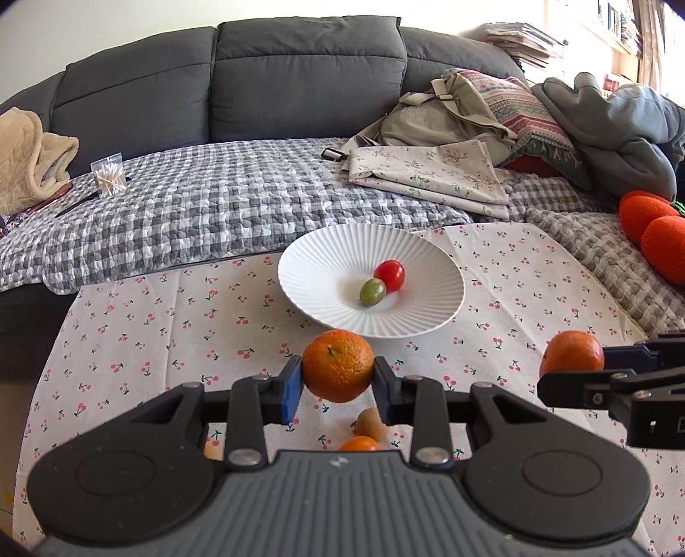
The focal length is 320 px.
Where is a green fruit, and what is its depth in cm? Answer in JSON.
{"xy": [372, 292], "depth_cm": 35.7}
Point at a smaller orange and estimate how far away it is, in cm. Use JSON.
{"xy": [360, 443], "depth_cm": 21.8}
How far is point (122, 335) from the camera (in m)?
0.320
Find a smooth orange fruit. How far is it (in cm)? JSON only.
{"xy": [338, 358], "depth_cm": 13.8}
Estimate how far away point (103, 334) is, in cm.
31.8
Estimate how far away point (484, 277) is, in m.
0.422
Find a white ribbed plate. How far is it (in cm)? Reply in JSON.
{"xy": [324, 268], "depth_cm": 39.7}
